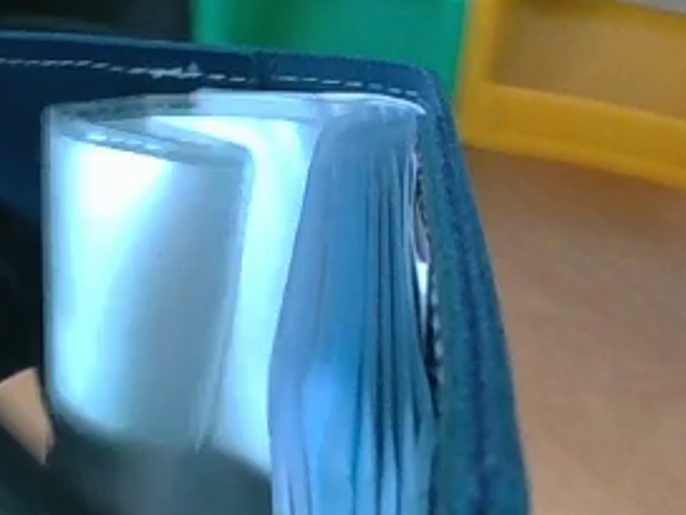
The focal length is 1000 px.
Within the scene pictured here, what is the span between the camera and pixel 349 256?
7.9cm

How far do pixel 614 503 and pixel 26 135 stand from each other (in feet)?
1.047

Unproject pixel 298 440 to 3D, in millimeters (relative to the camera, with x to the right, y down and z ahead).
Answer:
(-3, 12, 65)

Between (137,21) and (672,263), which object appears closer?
(672,263)

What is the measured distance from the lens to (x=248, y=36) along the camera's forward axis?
19.13 inches

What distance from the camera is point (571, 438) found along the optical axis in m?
0.410

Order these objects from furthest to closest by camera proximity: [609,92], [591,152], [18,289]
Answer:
[609,92]
[591,152]
[18,289]

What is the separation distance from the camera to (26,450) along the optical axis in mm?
114

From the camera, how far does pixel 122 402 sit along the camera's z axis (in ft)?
0.419

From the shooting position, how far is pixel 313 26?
0.511 metres

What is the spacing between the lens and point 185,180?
0.116 metres

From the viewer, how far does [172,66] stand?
0.438 feet

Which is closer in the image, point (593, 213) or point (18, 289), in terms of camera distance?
point (18, 289)

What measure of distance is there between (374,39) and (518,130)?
0.356ft

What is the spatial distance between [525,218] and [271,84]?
1.114 ft

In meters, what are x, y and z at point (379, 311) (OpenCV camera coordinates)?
(0.003, 0.004, 0.073)

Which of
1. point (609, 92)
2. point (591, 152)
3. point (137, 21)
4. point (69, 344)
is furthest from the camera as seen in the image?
point (137, 21)

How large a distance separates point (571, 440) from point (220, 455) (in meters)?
0.306

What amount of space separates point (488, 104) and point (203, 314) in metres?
0.325

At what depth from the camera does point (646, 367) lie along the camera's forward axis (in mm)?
419

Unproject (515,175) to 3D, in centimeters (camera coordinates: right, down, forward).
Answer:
(8.1, -3.8, 46.5)
